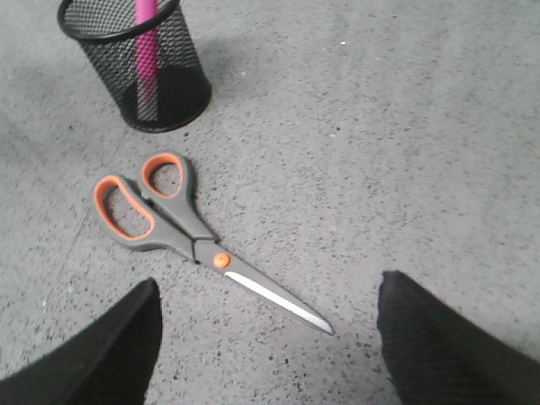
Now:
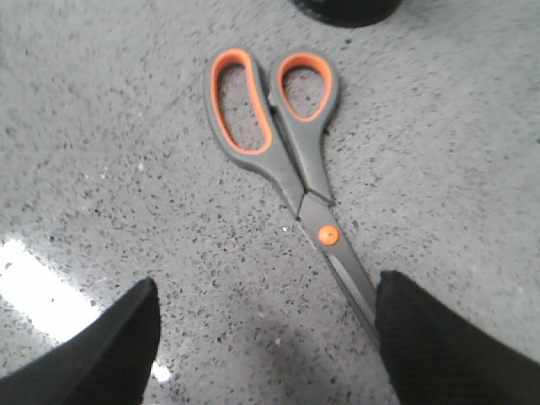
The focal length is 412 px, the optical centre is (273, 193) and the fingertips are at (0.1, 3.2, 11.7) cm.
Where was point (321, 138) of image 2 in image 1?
[191, 202]
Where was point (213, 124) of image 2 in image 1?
[110, 233]
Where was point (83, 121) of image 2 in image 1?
[16, 281]
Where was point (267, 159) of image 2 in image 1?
[157, 234]
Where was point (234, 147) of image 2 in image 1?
[131, 239]
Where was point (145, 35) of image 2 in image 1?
[41, 201]
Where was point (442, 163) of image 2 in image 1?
[281, 175]
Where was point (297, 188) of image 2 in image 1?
[185, 241]
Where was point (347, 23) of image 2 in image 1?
[180, 124]
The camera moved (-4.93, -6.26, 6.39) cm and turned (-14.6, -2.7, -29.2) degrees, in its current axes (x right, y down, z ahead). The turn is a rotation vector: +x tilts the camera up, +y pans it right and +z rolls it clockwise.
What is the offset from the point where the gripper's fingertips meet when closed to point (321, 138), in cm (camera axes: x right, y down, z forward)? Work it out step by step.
Same point in image 1: (191, 202)
Lens distortion: small
With the camera's turn undone = (191, 202) rotated by (14.6, 2.7, 29.2) degrees = (241, 62)
Shift in x = 241 - 321 = -80 px
Pixels from centre = 241 - 273 = -32 px
Depth = (focal length * move right - pixels from centre * move ahead) / shift = (412 * (-4.93) - (-32) * 6.39) / (-80) = (-2031.16 - (-204.48)) / (-80) = -1826.68 / (-80) = 22.8 cm
Right of the camera = (x - centre x) * depth / focal length = (321 - 273) * 22.8 / 412 = 2.7 cm
Down from the camera = (y - centre y) * depth / focal length = (138 - 193) * 22.8 / 412 = -3.0 cm
From the fingertips = (right, down, depth) - fingertips = (2.7, -3.0, 22.8) - (0.1, 3.2, 11.7) = (2.6, -6.2, 11.1) cm
Between the fingers? no
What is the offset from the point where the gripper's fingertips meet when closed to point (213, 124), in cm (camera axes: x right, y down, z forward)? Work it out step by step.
Same point in image 1: (110, 233)
Lens distortion: small
With the camera's turn undone = (110, 233) rotated by (14.6, 2.7, 29.2) degrees = (154, 50)
Shift in y = 50 - 124 = -74 px
Pixels from centre = 50 - 193 = -143 px
Depth = (focal length * move down - pixels from centre * move ahead) / shift = (412 * (-6.26) - (-143) * 6.39) / (-74) = (-2579.12 - (-913.77)) / (-74) = -1665.35 / (-74) = 22.5 cm
Right of the camera = (x - centre x) * depth / focal length = (213 - 273) * 22.5 / 412 = -3.3 cm
Down from the camera = (y - centre y) * depth / focal length = (124 - 193) * 22.5 / 412 = -3.8 cm
From the fingertips = (right, down, depth) - fingertips = (-3.3, -3.8, 22.5) - (0.1, 3.2, 11.7) = (-3.4, -7.0, 10.8) cm
Between the fingers? no
